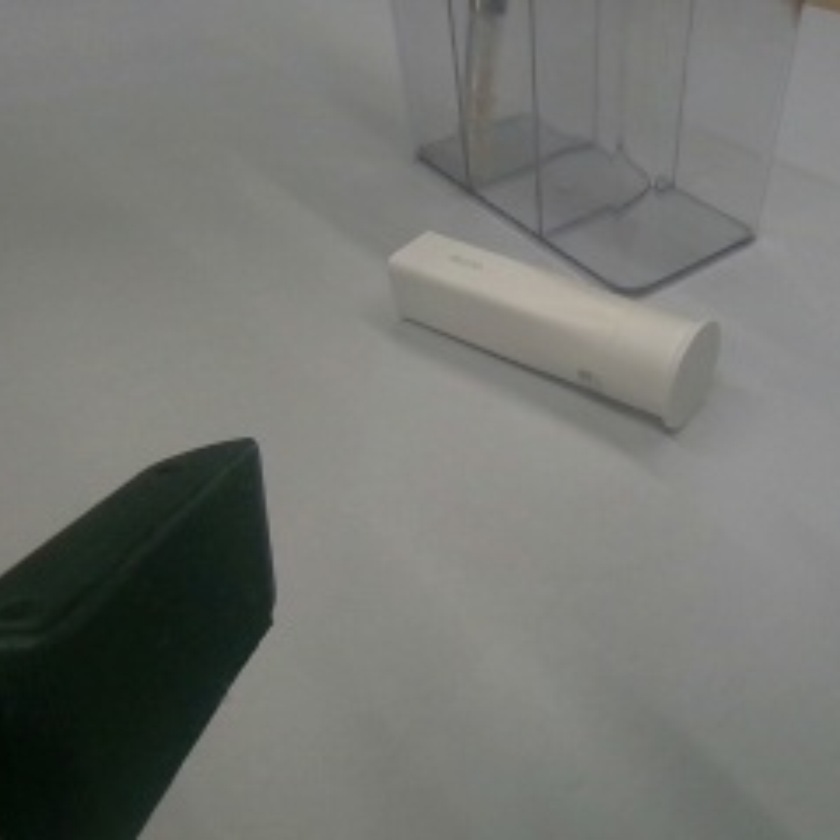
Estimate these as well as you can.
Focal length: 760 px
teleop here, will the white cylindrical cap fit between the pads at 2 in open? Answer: yes
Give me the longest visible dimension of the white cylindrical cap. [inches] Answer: close to 3.5 in
